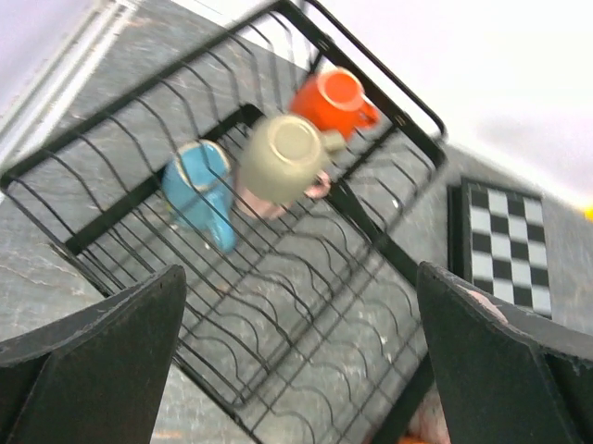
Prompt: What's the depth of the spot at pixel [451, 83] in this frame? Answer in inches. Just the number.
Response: 23.7

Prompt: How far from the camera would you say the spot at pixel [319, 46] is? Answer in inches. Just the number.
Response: 13.9

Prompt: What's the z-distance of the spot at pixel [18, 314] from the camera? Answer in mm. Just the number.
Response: 434

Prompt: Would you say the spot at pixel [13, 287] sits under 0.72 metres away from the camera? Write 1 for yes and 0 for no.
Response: 1

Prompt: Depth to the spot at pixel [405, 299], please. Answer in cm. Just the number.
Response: 54.5

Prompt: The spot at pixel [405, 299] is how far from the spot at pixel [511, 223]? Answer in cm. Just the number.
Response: 22.7

